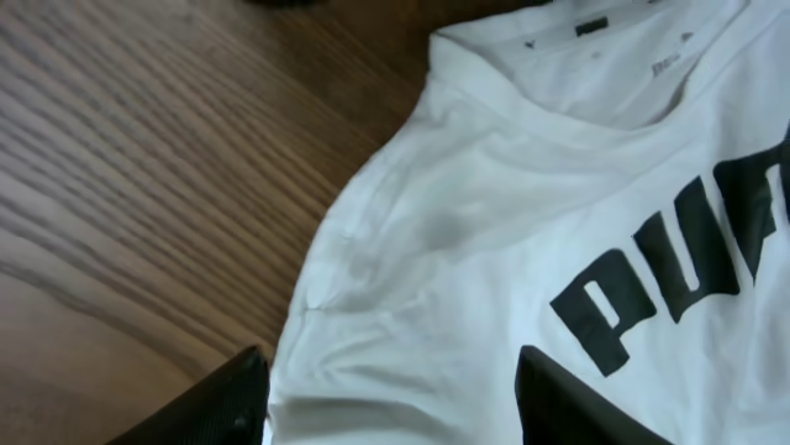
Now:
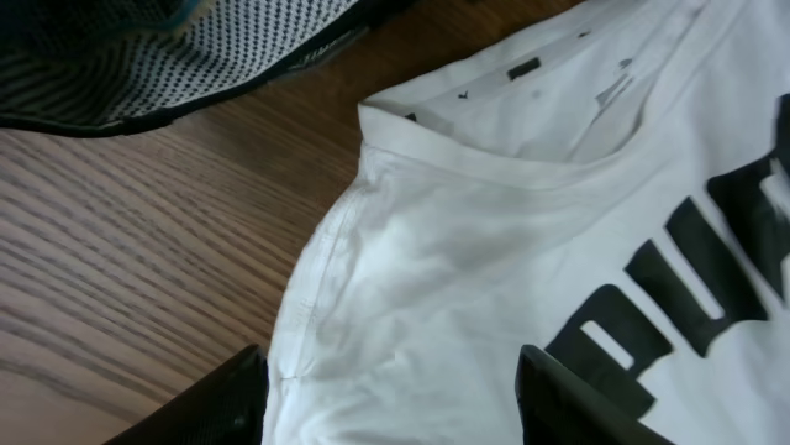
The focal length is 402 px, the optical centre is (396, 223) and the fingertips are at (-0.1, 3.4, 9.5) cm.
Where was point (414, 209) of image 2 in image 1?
[467, 151]
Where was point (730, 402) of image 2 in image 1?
[686, 362]
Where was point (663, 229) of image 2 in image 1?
[672, 203]
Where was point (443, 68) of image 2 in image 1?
[517, 12]
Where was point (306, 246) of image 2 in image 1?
[356, 175]
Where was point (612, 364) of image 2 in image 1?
[602, 321]
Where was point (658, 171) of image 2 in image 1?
[682, 148]
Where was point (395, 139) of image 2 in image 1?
[466, 76]
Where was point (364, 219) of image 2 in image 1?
[421, 154]
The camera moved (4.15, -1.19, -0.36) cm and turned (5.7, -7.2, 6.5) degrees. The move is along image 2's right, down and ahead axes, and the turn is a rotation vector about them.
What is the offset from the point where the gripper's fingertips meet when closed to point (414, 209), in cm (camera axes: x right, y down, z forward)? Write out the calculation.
Match in image 1: (467, 151)
Lens distortion: small
With the camera's turn undone = (467, 151) rotated by (-5.7, 7.2, -6.5) degrees = (513, 180)
Disparity in x = 513 - 414 = 99 px
Pixels from centre = 513 - 396 = 117 px
Depth = (focal length · move right - pixels from centre · move ahead) / disparity = (402 · 4.15 - 117 · (-0.36)) / 99 = (1668.3 - (-42.12)) / 99 = 1710.42 / 99 = 17.3 cm
Right of the camera = (x - centre x) · depth / focal length = (414 - 396) · 17.3 / 402 = 0.8 cm
Down from the camera = (y - centre y) · depth / focal length = (209 - 223) · 17.3 / 402 = -0.6 cm
Offset = (right, down, depth) - fingertips = (0.8, -0.6, 17.3) - (-0.1, 3.4, 9.5) = (0.9, -4.0, 7.8) cm
Would the fingertips close on that exact spot? no
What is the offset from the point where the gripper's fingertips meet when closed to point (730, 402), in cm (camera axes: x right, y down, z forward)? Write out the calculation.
Match in image 1: (686, 362)
Lens distortion: small
With the camera's turn undone = (686, 362) rotated by (-5.7, 7.2, -6.5) degrees = (804, 385)
Disparity in x = 804 - 730 = 74 px
Pixels from centre = 804 - 396 = 408 px
Depth = (focal length · move right - pixels from centre · move ahead) / disparity = (402 · 4.15 - 408 · (-0.36)) / 74 = (1668.3 - (-146.88)) / 74 = 1815.18 / 74 = 24.5 cm
Right of the camera ≈ 20.6 cm
Down from the camera ≈ 11.1 cm
Offset = (right, down, depth) - fingertips = (20.6, 11.1, 24.5) - (-0.1, 3.4, 9.5) = (20.7, 7.7, 15.0) cm
Would the fingertips close on that exact spot? no
